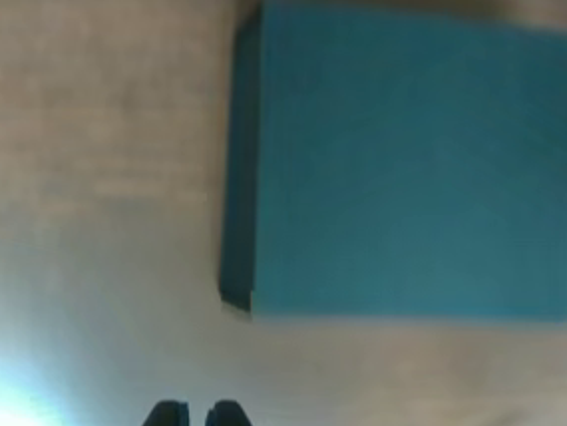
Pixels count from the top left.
[request] I want to know how far pixel (416, 60) is from the camera. Answer in cm. Return JSON.
[reply] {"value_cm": 39.2}
[request] For pixel (562, 415) and pixel (464, 108), whose distance to the camera is larger? Return JSON.
[reply] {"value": "pixel (562, 415)"}
[request] Which one is closer to the lens, pixel (377, 263) or pixel (193, 215), in this image? Return JSON.
[reply] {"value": "pixel (377, 263)"}
[request] depth from camera for pixel (402, 233)
Answer in cm. Return JSON.
[reply] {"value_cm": 38.4}
